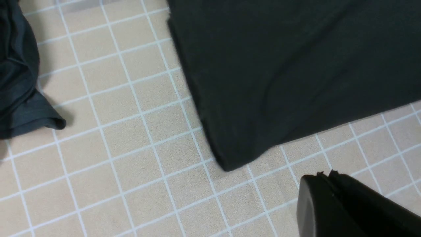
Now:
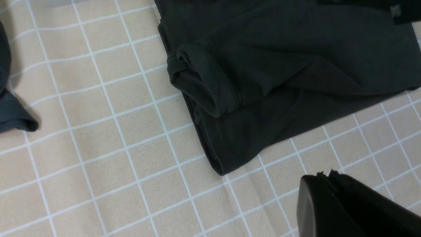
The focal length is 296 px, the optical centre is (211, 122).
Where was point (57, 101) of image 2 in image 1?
[88, 101]
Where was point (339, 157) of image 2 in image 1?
[366, 155]
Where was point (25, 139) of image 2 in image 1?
[54, 137]
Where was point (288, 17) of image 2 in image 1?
[312, 14]
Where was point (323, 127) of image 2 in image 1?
[349, 125]
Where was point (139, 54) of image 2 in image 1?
[165, 54]
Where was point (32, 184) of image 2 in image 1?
[61, 180]
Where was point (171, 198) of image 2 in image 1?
[196, 195]
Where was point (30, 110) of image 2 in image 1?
[60, 109]
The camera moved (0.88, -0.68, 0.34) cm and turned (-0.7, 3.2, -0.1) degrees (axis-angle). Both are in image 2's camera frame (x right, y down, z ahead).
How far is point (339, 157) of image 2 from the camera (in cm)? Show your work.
In image 1: (366, 155)
Lens distortion: small
Corrected for the turn = (366, 155) rotated by (0.7, -3.2, 0.1) degrees = (345, 151)
Shift in x = 345 - 339 = 6 px, too small to triangulate
Depth: about 37.8 cm
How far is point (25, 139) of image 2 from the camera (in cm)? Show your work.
In image 1: (54, 137)
Lens distortion: small
Corrected for the turn = (54, 137) rotated by (0.7, -3.2, 0.1) degrees = (32, 134)
Shift in x = 32 - 25 = 7 px, too small to triangulate
Depth: about 31.8 cm
